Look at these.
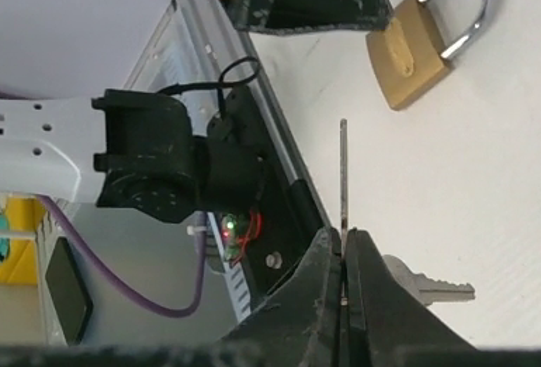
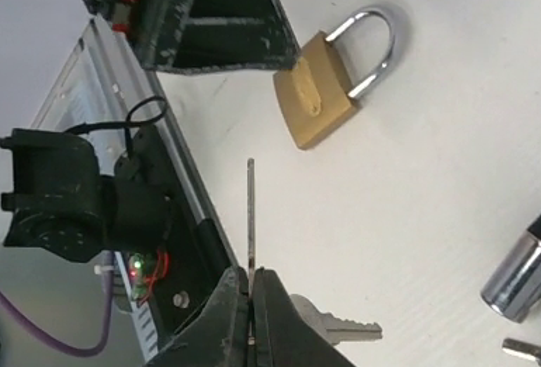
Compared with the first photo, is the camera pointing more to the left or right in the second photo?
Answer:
right
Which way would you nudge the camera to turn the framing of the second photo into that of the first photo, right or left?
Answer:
left
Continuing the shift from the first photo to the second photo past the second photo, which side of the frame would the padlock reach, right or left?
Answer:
left
